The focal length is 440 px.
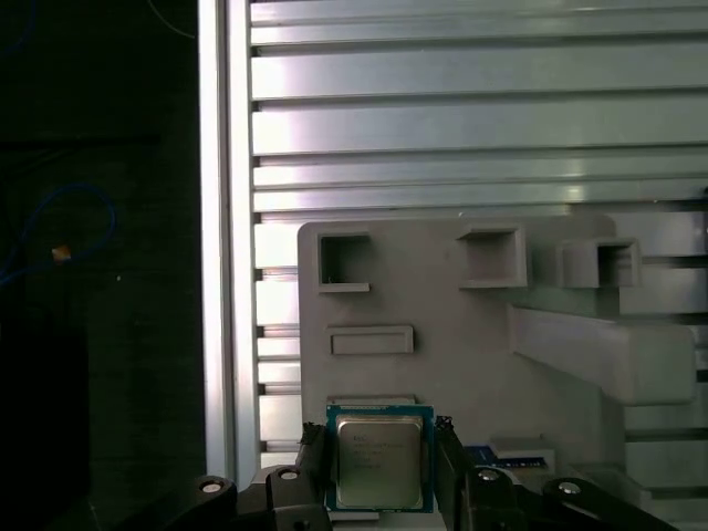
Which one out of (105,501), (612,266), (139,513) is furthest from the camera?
(105,501)

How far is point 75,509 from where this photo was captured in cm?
114.3

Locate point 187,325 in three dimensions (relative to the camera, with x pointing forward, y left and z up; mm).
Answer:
(1153, 441, -146)

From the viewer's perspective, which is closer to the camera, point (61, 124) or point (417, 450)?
point (417, 450)

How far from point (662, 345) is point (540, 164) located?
0.596 feet

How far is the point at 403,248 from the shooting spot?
29.9 cm

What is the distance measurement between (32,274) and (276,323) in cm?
117.9

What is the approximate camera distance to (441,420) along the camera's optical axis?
15.3 cm

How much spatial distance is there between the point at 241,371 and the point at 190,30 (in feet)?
3.908

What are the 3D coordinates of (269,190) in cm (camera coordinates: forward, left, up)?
(30.9, 6.0, 5.6)

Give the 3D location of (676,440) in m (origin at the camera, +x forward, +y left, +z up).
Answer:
(0.300, -0.223, -0.118)

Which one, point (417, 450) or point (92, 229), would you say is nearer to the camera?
point (417, 450)

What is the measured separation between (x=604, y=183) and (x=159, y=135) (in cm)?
115.6

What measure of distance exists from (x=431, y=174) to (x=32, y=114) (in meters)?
1.329

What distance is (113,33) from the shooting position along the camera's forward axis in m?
1.186

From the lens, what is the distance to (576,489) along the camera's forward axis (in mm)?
105

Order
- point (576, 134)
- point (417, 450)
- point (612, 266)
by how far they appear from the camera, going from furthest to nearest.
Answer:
point (576, 134)
point (612, 266)
point (417, 450)

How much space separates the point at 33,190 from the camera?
1173 mm

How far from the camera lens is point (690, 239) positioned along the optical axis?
30.2 cm

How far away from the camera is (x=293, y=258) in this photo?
306 millimetres

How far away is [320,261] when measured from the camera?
0.260m

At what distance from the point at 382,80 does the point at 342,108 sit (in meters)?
0.035

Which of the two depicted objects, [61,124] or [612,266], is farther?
[61,124]
